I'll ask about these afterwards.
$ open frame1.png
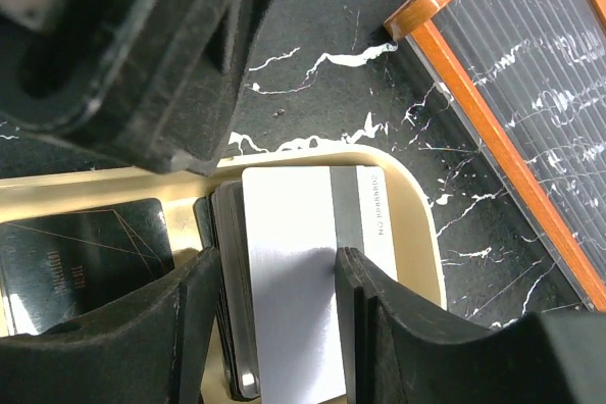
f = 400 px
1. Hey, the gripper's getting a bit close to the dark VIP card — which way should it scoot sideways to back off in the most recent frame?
right
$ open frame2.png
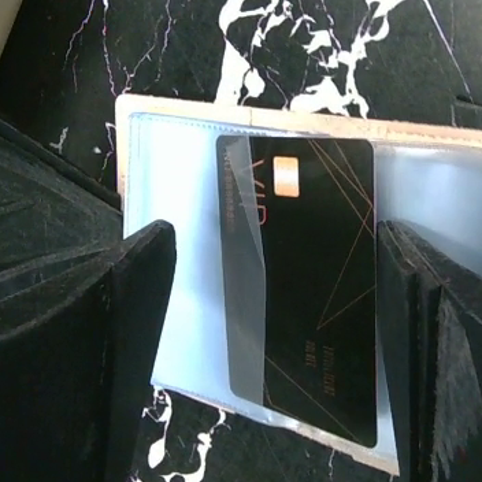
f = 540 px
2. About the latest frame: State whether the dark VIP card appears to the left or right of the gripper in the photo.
right
